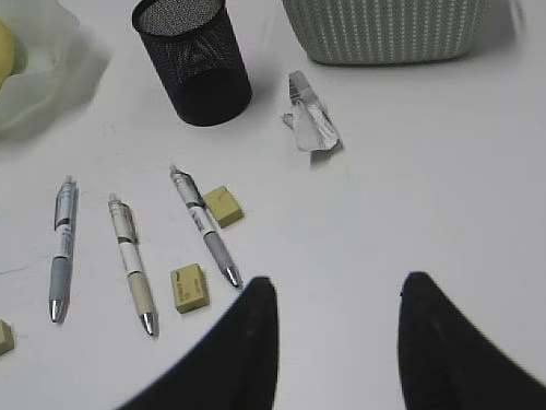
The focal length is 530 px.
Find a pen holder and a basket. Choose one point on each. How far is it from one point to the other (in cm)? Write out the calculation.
Pen holder: at (181, 23), depth ~ 47.2 cm
Basket: at (356, 13), depth ~ 47.4 cm
Offset in the image plane ~ 15.3 cm
Depth offset = 47.4 - 47.2 = 0.2 cm
Straight-line distance = sqrt(offset in the image plane**2 + depth offset**2) = sqrt(15.3**2 + 0.2**2) = 15.3 cm
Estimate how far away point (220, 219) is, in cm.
41.4
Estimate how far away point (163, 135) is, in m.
0.50
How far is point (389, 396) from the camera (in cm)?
32.3
